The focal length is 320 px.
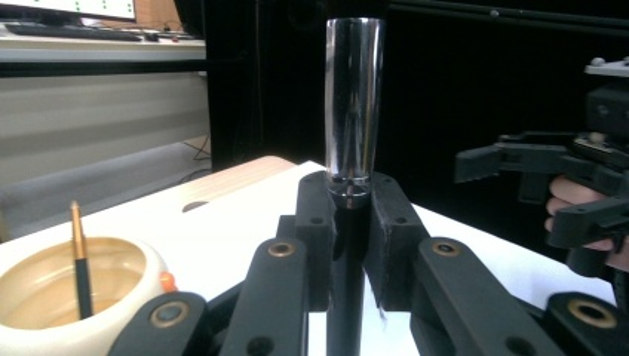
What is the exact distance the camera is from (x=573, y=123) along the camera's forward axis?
0.886 meters

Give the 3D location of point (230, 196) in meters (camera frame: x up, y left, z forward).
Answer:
(-0.028, 0.128, 0.489)

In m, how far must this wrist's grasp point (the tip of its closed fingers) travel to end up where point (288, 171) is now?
0.487

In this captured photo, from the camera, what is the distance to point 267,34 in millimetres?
1350

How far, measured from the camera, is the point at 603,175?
0.211 meters

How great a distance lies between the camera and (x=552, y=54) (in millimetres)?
875

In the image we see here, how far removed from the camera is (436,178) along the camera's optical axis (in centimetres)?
114.1

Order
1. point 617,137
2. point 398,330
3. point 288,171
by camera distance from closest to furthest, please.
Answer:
point 617,137
point 398,330
point 288,171

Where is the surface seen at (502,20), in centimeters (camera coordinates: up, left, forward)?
(45.6, -53.9, 91.8)

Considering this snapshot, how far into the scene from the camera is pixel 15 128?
1122 mm

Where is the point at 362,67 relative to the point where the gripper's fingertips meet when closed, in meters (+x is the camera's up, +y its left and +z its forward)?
(0.034, -0.002, -0.036)

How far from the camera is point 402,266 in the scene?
68mm

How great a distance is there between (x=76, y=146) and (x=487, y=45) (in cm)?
155.1

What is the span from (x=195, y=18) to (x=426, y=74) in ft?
4.822

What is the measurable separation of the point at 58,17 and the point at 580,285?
6.293ft

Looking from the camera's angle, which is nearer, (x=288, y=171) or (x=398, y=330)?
(x=398, y=330)

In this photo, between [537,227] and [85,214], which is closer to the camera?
[537,227]

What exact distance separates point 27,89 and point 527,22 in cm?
161.3

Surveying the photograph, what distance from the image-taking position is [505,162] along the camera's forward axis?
10.09 inches

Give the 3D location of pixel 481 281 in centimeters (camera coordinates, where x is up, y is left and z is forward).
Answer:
(-1.7, -2.7, 5.2)

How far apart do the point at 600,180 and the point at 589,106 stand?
6.2 cm

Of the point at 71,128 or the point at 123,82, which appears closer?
the point at 71,128

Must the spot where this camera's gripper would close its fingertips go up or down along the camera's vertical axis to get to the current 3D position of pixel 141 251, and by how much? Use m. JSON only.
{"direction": "down", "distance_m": 0.043}

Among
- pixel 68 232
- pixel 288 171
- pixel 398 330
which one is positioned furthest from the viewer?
pixel 288 171

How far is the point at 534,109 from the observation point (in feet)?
3.040

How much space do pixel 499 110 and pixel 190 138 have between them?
4.857 ft

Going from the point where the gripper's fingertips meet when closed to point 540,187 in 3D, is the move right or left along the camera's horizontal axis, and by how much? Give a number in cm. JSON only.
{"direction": "right", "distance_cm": 17.1}
